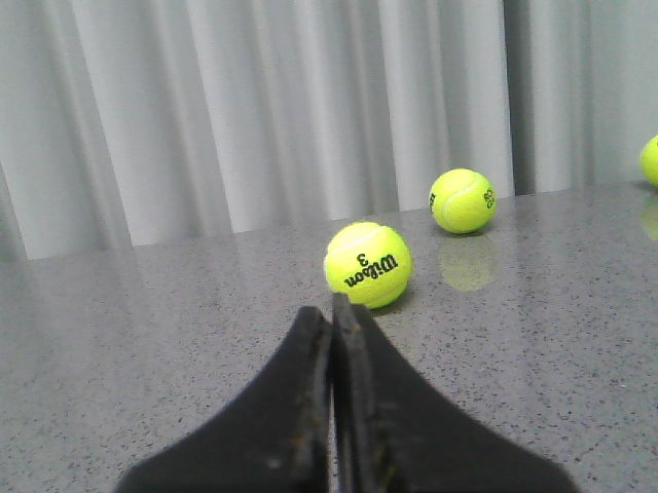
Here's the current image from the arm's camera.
<question>Between the spot at pixel [630, 165] and the spot at pixel [113, 335], which is nearer the lens?</question>
<answer>spot at pixel [113, 335]</answer>
<question>Determine whether the spot at pixel [227, 28] is positioned farther from the camera than the spot at pixel [437, 239].</question>
<answer>yes</answer>
<question>Report the depth value at the spot at pixel [170, 417]. [inches] Digits only.</question>
<answer>11.8</answer>
<question>Quick one: depth of the spot at pixel [421, 242]? [inches] Digits only.</question>
<answer>20.8</answer>
